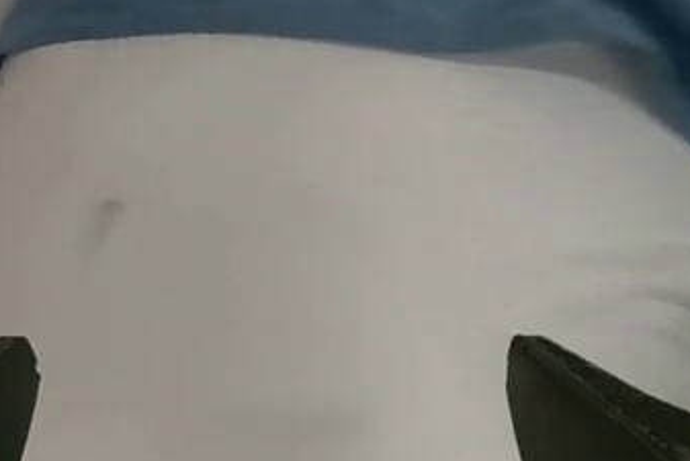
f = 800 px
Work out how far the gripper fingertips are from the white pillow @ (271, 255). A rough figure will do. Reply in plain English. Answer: The white pillow @ (271, 255) sits 8 centimetres from the gripper's fingertips.
